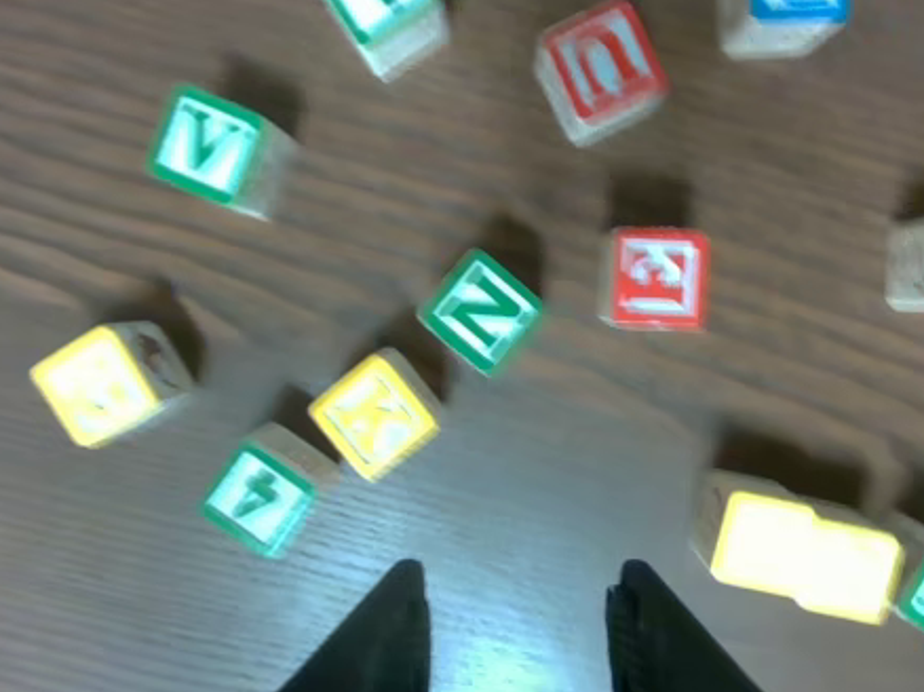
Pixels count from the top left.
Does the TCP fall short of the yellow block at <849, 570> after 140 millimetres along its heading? nope
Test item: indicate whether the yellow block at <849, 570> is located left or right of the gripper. right
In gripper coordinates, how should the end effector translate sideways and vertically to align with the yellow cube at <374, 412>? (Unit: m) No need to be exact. left: 0.04 metres / down: 0.04 metres
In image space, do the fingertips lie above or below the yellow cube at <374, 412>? below
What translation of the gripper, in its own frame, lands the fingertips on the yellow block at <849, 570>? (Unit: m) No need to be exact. right: 0.11 metres / down: 0.09 metres / forward: 0.10 metres
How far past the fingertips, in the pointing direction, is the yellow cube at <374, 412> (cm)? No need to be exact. roughly 12 centimetres
